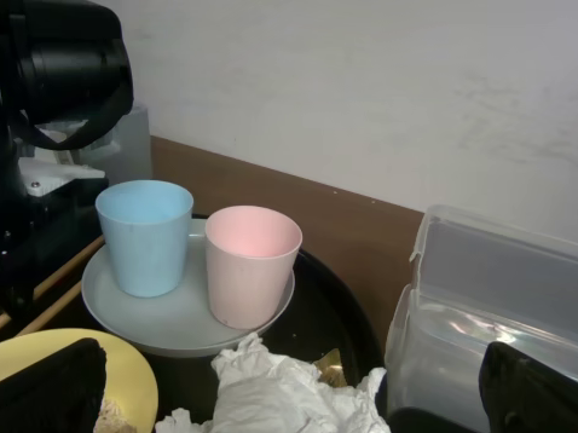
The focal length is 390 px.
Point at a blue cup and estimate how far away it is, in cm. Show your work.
Location: (144, 206)
Endpoints: (144, 180), (144, 296)
Apparent size = 296 − 180 = 116 px
Real size ≈ 10.3 cm
Depth = focal length × real size / apparent size = 390 × 10.3 / 116 = 34.6 cm
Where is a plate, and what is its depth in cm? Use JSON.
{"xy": [168, 324], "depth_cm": 32.7}
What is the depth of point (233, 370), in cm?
27.5
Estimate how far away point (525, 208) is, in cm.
55.6
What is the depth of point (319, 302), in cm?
37.3
